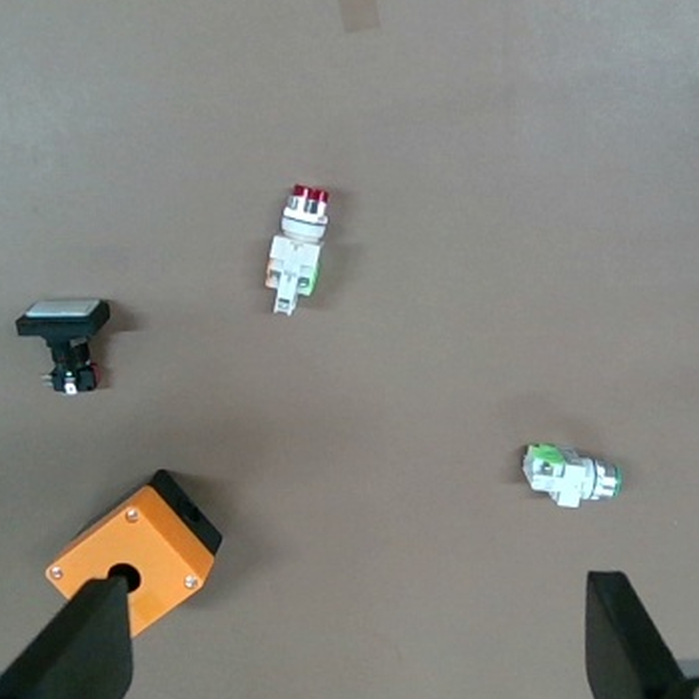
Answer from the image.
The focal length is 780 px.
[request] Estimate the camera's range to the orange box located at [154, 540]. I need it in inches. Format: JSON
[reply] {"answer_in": 19.4}
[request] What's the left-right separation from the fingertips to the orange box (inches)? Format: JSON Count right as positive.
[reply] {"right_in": -6.1}
